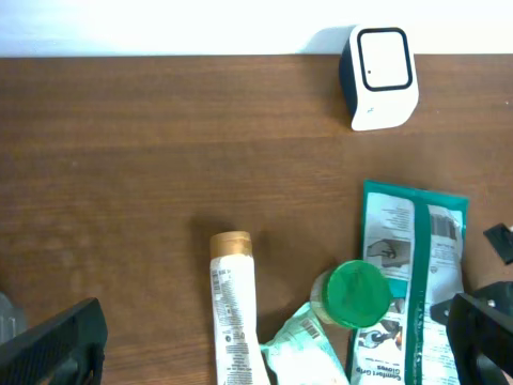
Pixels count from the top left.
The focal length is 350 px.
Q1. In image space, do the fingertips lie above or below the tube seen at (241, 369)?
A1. The fingertips appear above the tube seen at (241, 369) in the image.

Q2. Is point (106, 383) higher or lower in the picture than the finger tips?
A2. In the picture, point (106, 383) appears lower than the finger tips.

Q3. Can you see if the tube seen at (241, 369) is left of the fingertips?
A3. Yes

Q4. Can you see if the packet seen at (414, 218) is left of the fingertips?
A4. No

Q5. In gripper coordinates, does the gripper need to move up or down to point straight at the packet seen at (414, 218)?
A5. The gripper should go down.

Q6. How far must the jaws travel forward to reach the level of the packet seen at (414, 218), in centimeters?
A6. Roughly 33.7 cm.

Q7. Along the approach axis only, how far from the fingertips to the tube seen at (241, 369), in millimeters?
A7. Still 165 mm.

